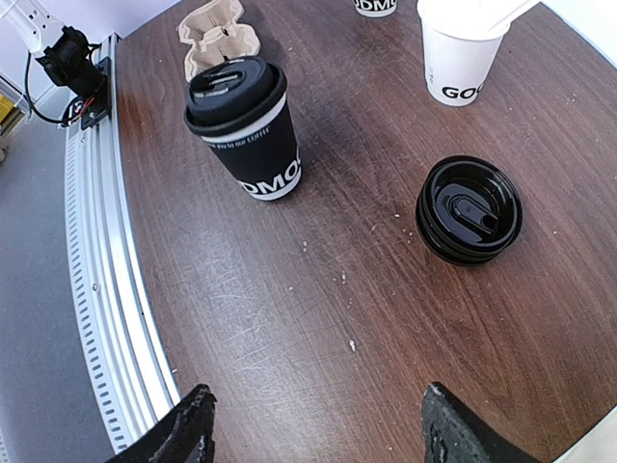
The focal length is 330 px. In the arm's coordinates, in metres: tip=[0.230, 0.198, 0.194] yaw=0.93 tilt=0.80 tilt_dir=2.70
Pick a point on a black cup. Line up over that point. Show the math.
Black cup: pixel (236, 100)
Going straight down, the gripper lands at: (361, 368)
Error right in the picture ~ -0.064 m
Error up in the picture ~ 0.178 m
Picture right, in the arm's axes = (cos(yaw), sin(yaw)) = (cos(0.93), sin(0.93)) = (0.598, 0.802)
Picture up, in the arm's axes = (-sin(yaw), cos(yaw)) = (-0.802, 0.598)
Move = error right * picture right + error up * picture up = -0.064 * (0.598, 0.802) + 0.178 * (-0.802, 0.598) = (-0.181, 0.055) m
Goal = tip + move = (0.230, 0.198) + (-0.181, 0.055) = (0.049, 0.253) m
Length of the move = sqrt((-0.181)**2 + 0.055**2) = 0.189 m
Lined up to begin with (within 0.02 m)? 0.189 >= 0.02, so no
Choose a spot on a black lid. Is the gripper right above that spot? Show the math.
Black lid: pixel (468, 209)
Going straight down, the gripper lands at: (361, 368)
Error right in the picture ~ 0.100 m
Error up in the picture ~ 0.123 m
Picture right, in the arm's axes = (cos(yaw), sin(yaw)) = (cos(0.93), sin(0.93)) = (0.598, 0.802)
Picture up, in the arm's axes = (-sin(yaw), cos(yaw)) = (-0.802, 0.598)
Move = error right * picture right + error up * picture up = 0.100 * (0.598, 0.802) + 0.123 * (-0.802, 0.598) = (-0.039, 0.154) m
Goal = tip + move = (0.230, 0.198) + (-0.039, 0.154) = (0.191, 0.352) m
Length of the move = sqrt((-0.039)**2 + 0.154**2) = 0.159 m
Lined up (within 0.02 m)? 0.159 >= 0.02, so no
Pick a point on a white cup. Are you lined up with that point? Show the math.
White cup: pixel (459, 53)
Going straight down, the gripper lands at: (361, 368)
Error right in the picture ~ 0.115 m
Error up in the picture ~ 0.250 m
Picture right, in the arm's axes = (cos(yaw), sin(yaw)) = (cos(0.93), sin(0.93)) = (0.598, 0.802)
Picture up, in the arm's axes = (-sin(yaw), cos(yaw)) = (-0.802, 0.598)
Move = error right * picture right + error up * picture up = 0.115 * (0.598, 0.802) + 0.250 * (-0.802, 0.598) = (-0.132, 0.242) m
Goal = tip + move = (0.230, 0.198) + (-0.132, 0.242) = (0.098, 0.440) m
Length of the move = sqrt((-0.132)**2 + 0.242**2) = 0.276 m
Lined up (within 0.02 m)? 0.276 >= 0.02, so no
